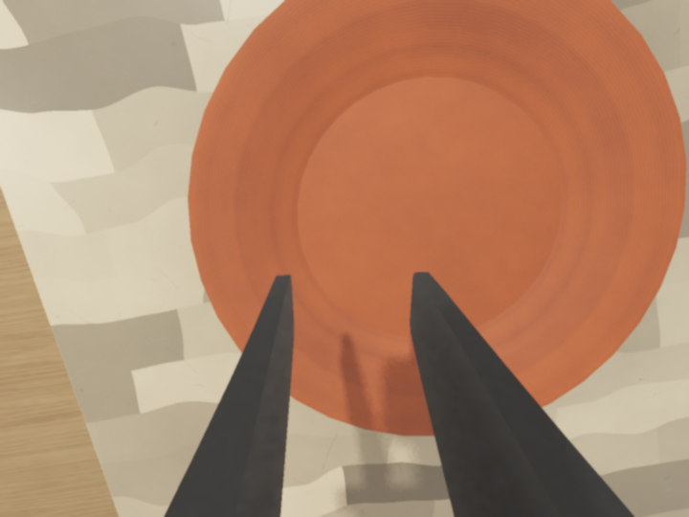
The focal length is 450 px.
(1) From where this photo was taken, how far away is the plate @ column 441, row 182?
Solution: 21.7 cm.
(2) Camera-to-pixel column 183, row 284 range?
Solution: 23.5 cm.
(3) How far into the scene is pixel column 125, row 257, counting from the camera?
Solution: 23.1 cm.
